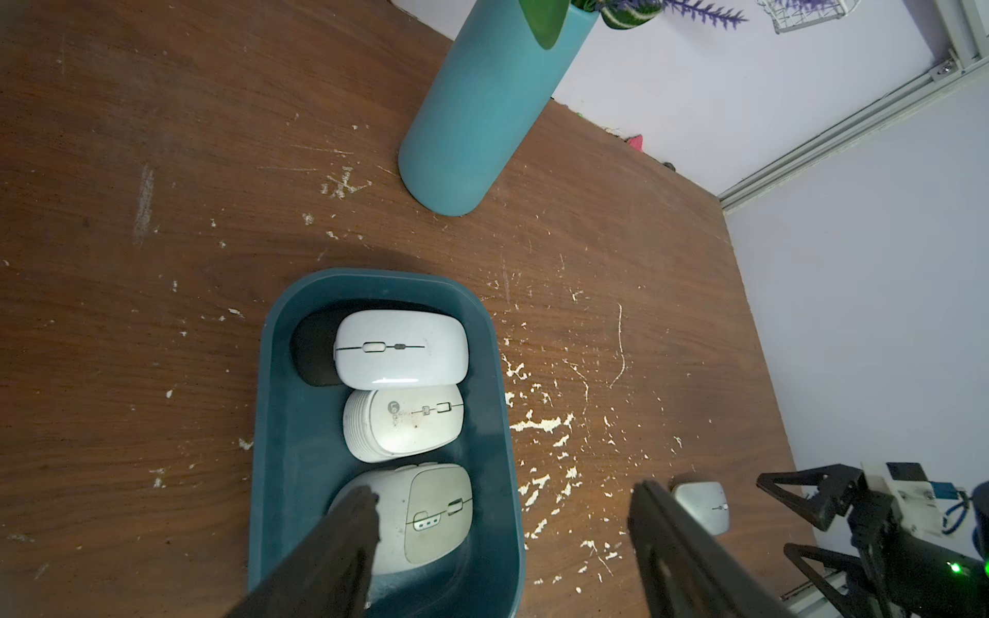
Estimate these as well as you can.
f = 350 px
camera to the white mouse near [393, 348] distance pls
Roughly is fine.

about 25cm

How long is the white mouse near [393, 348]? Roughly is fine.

about 10cm

